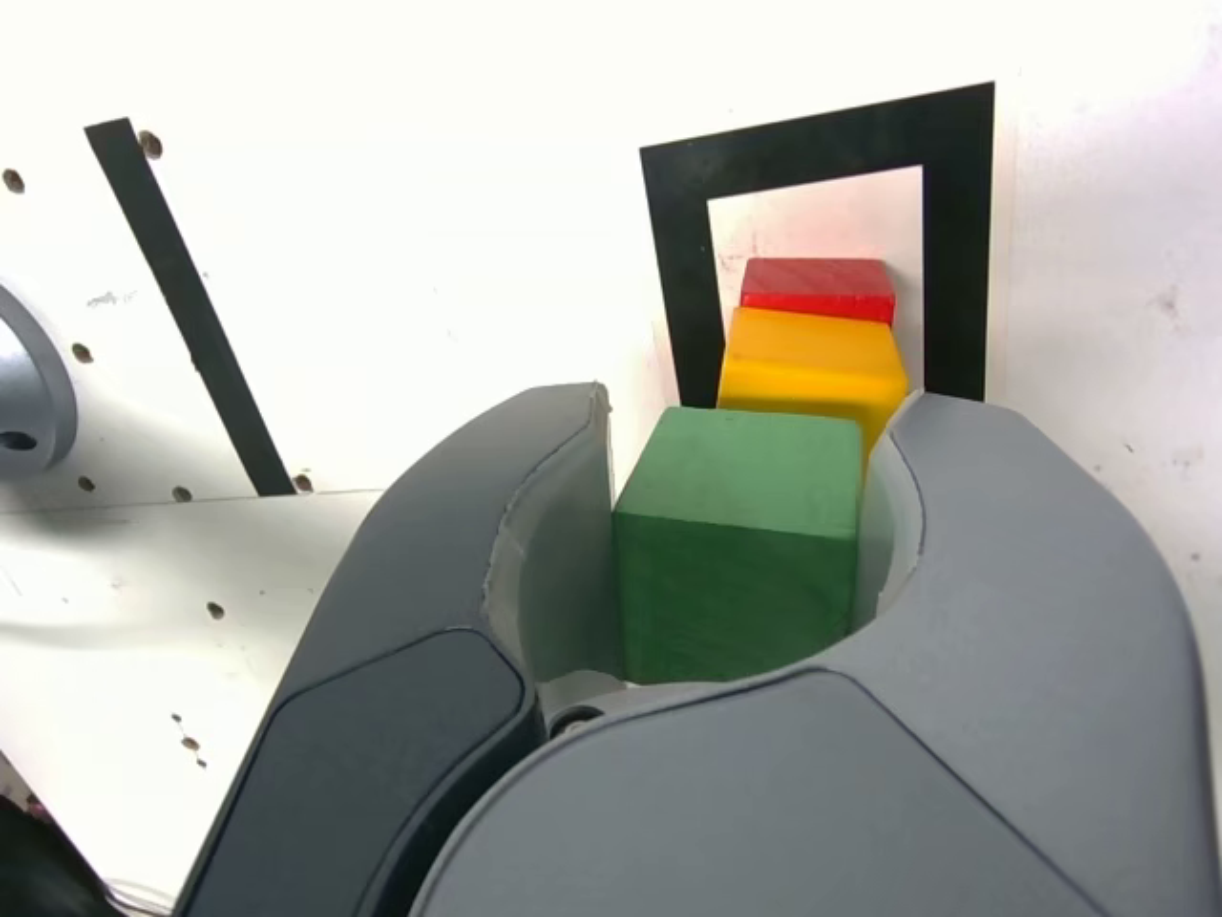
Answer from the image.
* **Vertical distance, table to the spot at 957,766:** 196 mm
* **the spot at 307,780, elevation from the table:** 201 mm
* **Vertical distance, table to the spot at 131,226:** 0 mm
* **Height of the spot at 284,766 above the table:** 200 mm
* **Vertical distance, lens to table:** 237 mm
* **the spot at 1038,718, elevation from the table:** 191 mm
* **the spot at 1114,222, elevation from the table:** 0 mm
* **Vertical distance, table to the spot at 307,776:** 201 mm
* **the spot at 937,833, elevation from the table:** 201 mm
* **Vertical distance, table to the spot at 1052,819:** 199 mm
